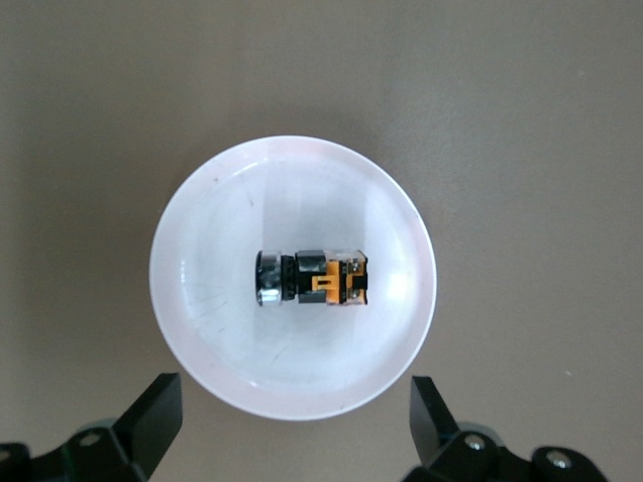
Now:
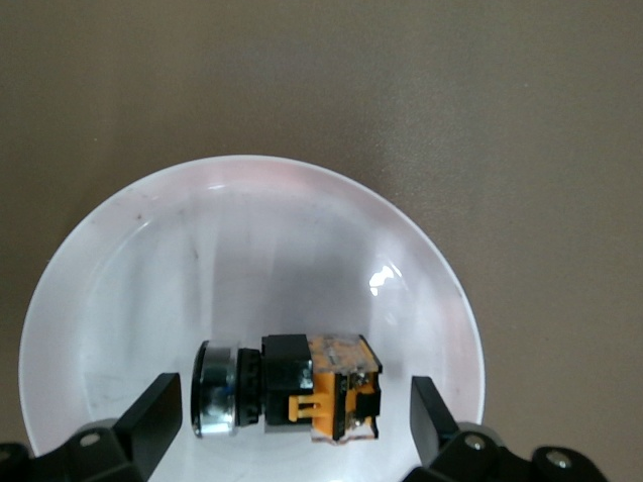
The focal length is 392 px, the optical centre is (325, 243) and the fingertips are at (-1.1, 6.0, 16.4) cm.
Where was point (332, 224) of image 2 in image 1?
[337, 179]
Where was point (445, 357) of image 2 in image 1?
[412, 262]
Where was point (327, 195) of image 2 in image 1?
[333, 160]
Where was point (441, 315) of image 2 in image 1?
[409, 236]
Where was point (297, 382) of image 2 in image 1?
[317, 268]
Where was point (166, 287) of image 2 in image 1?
[233, 224]
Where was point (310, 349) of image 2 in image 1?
[325, 255]
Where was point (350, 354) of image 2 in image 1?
[350, 256]
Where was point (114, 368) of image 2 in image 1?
[201, 279]
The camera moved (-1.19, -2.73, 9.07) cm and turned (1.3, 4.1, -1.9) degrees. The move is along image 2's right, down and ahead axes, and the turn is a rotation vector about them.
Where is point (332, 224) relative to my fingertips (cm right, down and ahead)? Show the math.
In image 1: (337, 179)
Lens distortion: small
Without the rotation = (337, 179) rotated by (-1.3, -4.1, 1.9) degrees = (311, 188)
Shift in y = 188 − 224 = -36 px
Pixels from centre = 188 − 243 = -55 px
Depth = (focal length × move down − pixels from centre × move ahead) / shift = (392 × (-2.73) − (-55) × 9.07) / (-36) = (-1070.16 − (-498.85)) / (-36) = -571.31 / (-36) = 15.9 cm
Right of the camera = (x − centre x) × depth / focal length = (332 − 325) × 15.9 / 392 = 0.3 cm
Down from the camera = (y − centre y) × depth / focal length = (224 − 243) × 15.9 / 392 = -0.8 cm
From the fingertips = (right, down, depth) − fingertips = (0.3, -0.8, 15.9) − (-1.1, 6.0, 16.4) = (1.4, -6.8, -0.5) cm
Between the fingers? no
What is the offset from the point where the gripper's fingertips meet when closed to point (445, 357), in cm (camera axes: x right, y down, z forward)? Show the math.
In image 1: (412, 262)
Lens distortion: small
Without the rotation = (412, 262) rotated by (-1.3, -4.1, 1.9) degrees = (382, 273)
Shift in y = 273 − 357 = -84 px
Pixels from centre = 273 − 243 = 30 px
Depth = (focal length × move down − pixels from centre × move ahead) / shift = (392 × (-2.73) − 30 × 9.07) / (-84) = (-1070.16 − 272.1) / (-84) = -1342.26 / (-84) = 16.0 cm
Right of the camera = (x − centre x) × depth / focal length = (445 − 325) × 16.0 / 392 = 4.9 cm
Down from the camera = (y − centre y) × depth / focal length = (357 − 243) × 16.0 / 392 = 4.7 cm
From the fingertips = (right, down, depth) − fingertips = (4.9, 4.7, 16.0) − (-1.1, 6.0, 16.4) = (6.0, -1.3, -0.4) cm
Between the fingers? no
